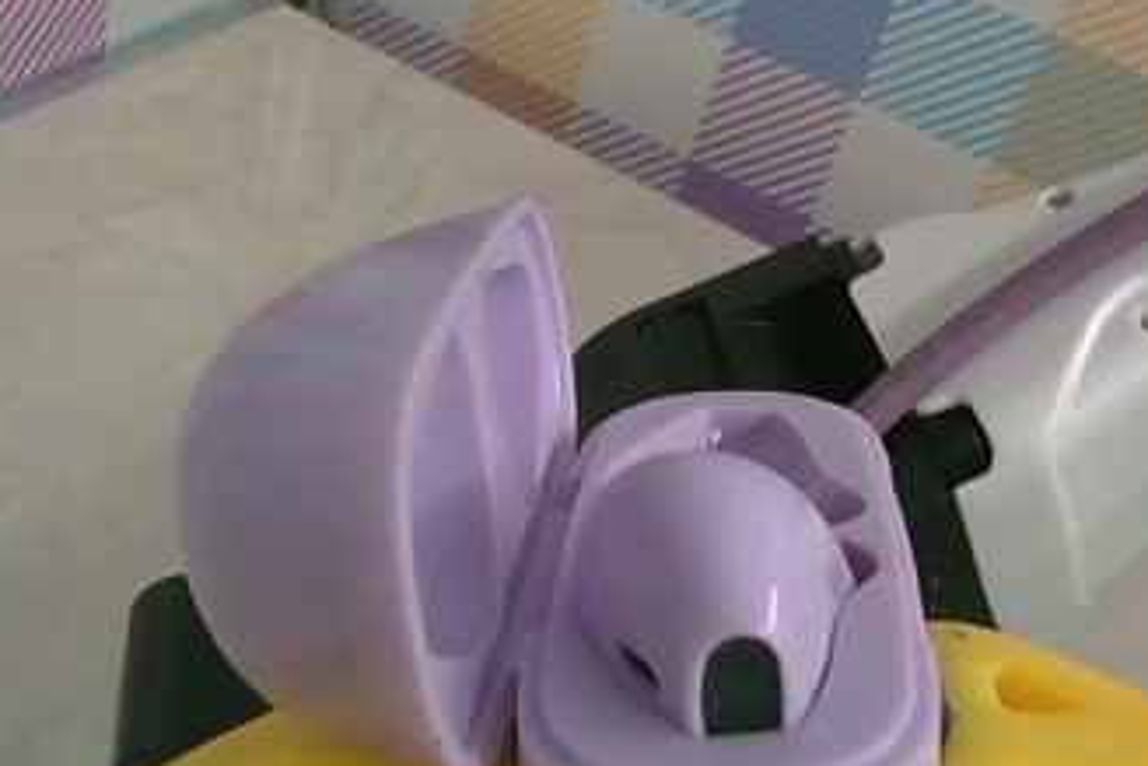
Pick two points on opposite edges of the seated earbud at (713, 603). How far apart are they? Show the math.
Physical span: about 1.4 cm
Endpoints: (708, 733), (719, 453)
Span in pixels = sqrt((719 - 708)^2 + (733 - 453)^2) = 280 px
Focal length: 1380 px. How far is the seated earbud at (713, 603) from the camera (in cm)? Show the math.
Distance = focal length * physical span / span in pixels = 1380 * 1.4 / 280 = 6.9 cm
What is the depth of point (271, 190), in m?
0.713
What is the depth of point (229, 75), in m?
0.792
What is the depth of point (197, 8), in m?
0.867
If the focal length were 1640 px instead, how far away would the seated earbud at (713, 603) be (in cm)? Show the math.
Distance = focal length * physical span / span in pixels = 1640 * 1.4 / 280 = 8.2 cm
